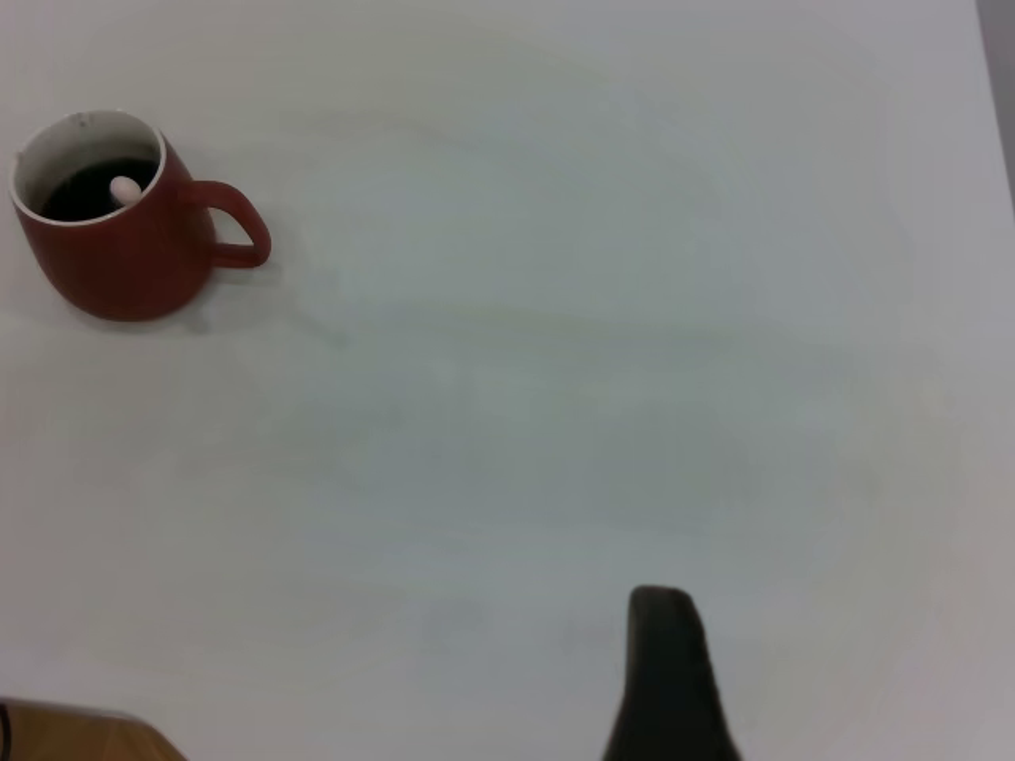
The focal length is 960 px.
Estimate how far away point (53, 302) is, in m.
0.56
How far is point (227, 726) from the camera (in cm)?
45.5
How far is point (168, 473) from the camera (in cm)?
51.5
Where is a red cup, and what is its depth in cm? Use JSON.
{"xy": [118, 252], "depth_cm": 50.4}
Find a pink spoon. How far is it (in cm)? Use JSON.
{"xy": [122, 189], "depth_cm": 52.5}
